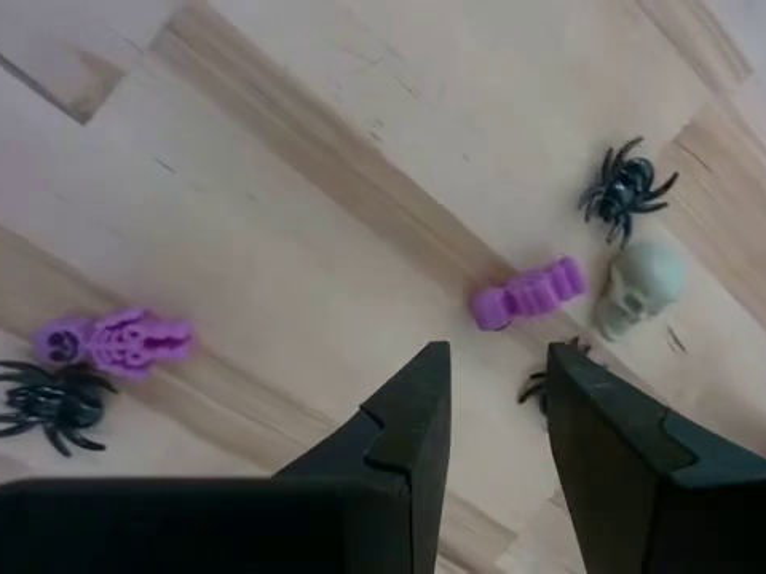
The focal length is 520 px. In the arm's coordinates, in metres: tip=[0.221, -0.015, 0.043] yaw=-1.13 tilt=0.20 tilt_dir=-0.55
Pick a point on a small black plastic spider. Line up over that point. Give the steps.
Small black plastic spider: pixel (529, 393)
Spot straight below the gripper: (461, 301)
Offset right in the picture ~ 0.023 m
Offset up in the picture ~ -0.033 m
Picture right, in the arm's axes = (cos(yaw), sin(yaw)) = (cos(-1.13), sin(-1.13)) = (0.427, -0.904)
Picture up, in the arm's axes = (-sin(yaw), cos(yaw)) = (0.904, 0.427)
Move = offset right * picture right + offset up * picture up = 0.023 * (0.427, -0.904) + (-0.033) * (0.904, 0.427) = (-0.020, -0.035) m
New position = tip + move = (0.221, -0.015) + (-0.020, -0.035) = (0.201, -0.050) m
Distance to move = sqrt((-0.020)**2 + (-0.035)**2) = 0.040 m
Lined up already (within 0.02 m)? 0.040 >= 0.02, so no
